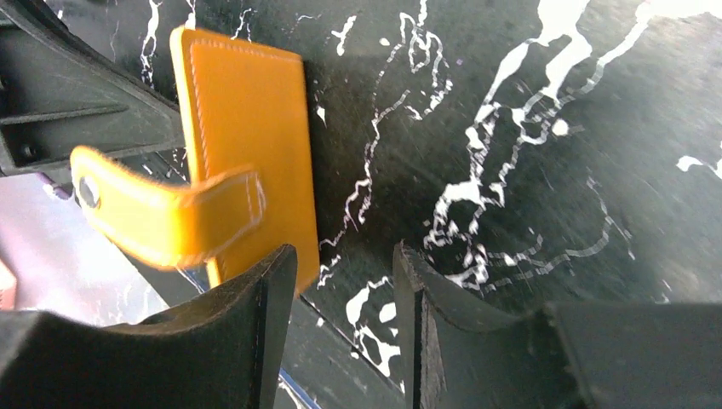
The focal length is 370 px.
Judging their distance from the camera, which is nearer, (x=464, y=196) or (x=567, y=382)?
(x=567, y=382)

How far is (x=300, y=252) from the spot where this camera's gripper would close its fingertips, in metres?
0.030

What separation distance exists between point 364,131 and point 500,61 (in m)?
0.060

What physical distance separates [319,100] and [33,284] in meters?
0.570

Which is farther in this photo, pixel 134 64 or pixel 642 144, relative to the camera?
pixel 134 64

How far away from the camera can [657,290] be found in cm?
11.8

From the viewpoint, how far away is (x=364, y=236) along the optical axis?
17.5cm

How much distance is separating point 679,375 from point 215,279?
0.124 meters

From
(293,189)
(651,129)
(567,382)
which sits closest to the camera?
(567,382)

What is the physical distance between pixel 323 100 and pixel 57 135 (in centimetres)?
13.0

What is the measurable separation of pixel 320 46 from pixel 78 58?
4.44 inches

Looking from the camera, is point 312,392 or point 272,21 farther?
point 312,392

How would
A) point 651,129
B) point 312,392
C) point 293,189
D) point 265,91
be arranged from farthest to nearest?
point 312,392 → point 293,189 → point 265,91 → point 651,129

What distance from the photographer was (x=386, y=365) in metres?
0.191

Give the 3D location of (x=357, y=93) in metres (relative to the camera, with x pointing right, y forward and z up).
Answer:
(-0.002, 0.157, 0.049)

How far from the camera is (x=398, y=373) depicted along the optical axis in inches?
7.42

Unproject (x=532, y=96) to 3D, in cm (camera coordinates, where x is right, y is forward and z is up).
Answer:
(5.7, 12.2, 3.7)

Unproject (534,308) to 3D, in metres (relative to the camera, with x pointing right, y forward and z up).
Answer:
(0.066, 0.141, -0.038)

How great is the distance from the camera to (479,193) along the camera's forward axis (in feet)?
0.462

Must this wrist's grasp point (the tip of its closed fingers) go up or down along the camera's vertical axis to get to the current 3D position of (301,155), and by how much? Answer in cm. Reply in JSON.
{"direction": "up", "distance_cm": 4.2}

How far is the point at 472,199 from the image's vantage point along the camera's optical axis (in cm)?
14.3

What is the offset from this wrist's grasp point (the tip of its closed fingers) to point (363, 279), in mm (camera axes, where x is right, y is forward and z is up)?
(9, 34, -17)

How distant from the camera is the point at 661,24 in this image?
0.101m

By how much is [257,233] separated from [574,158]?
11.5 centimetres

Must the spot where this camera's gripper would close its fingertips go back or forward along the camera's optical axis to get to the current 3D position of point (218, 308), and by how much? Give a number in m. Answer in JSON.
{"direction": "back", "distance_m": 0.069}

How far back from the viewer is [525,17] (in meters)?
0.117

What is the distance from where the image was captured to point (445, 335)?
0.062 metres
